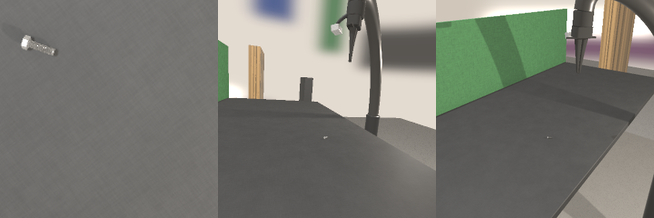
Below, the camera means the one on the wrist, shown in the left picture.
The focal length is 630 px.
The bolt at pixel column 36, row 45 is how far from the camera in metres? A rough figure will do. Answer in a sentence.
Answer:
The depth of the bolt at pixel column 36, row 45 is 0.41 meters.
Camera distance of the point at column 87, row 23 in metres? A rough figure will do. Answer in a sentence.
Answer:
From where the picture was taken, the point at column 87, row 23 is about 0.41 meters away.
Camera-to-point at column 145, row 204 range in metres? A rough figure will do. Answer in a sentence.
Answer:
The depth of the point at column 145, row 204 is 0.43 meters.
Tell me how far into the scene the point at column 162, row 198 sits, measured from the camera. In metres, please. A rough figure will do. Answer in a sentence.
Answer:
The point at column 162, row 198 has a depth from the camera of 0.42 meters.
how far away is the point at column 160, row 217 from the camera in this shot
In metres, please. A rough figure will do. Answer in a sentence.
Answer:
As far as I can tell, the point at column 160, row 217 is 0.43 meters from the camera.
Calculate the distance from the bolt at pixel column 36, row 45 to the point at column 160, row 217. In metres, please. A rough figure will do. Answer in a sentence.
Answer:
From the bolt at pixel column 36, row 45 to the point at column 160, row 217 it is 0.14 meters.
